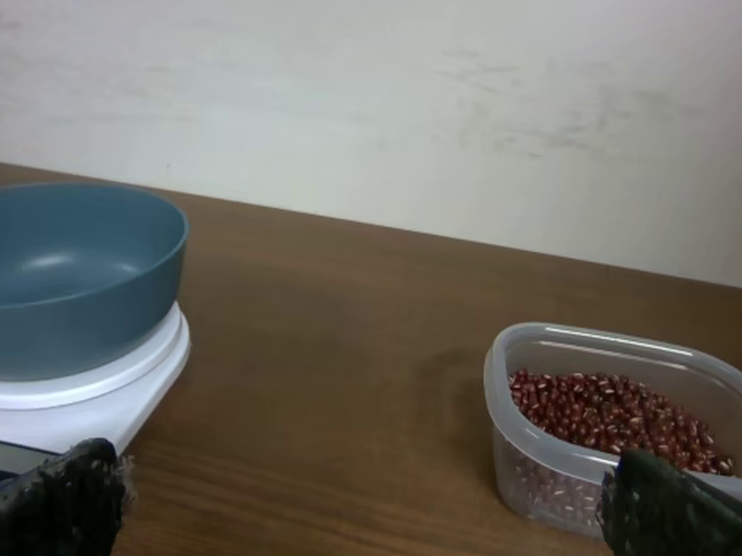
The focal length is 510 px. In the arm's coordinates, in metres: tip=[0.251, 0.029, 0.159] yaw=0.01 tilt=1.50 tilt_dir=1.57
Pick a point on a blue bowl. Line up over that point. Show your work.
Blue bowl: pixel (25, 273)
Spot straight below the gripper: below the image
Offset right in the image ≈ -0.239 m
Offset up in the image ≈ 0.256 m
Image right, in the arm's axes = (cos(yaw), sin(yaw)) = (cos(0.01), sin(0.01)) = (1.000, 0.010)
Image up, in the arm's axes = (-sin(yaw), cos(yaw)) = (-0.010, 1.000)
Move = offset right · image right + offset up · image up = -0.239 · (1.000, 0.010) + 0.256 · (-0.010, 1.000) = (-0.242, 0.254) m
New position = tip + move = (0.251, 0.029) + (-0.242, 0.254) = (0.009, 0.283) m
Length of the move = √((-0.242)² + 0.254²) = 0.351 m
Lined up before the move (within 0.02 m)? 0.351 ≥ 0.02, so no
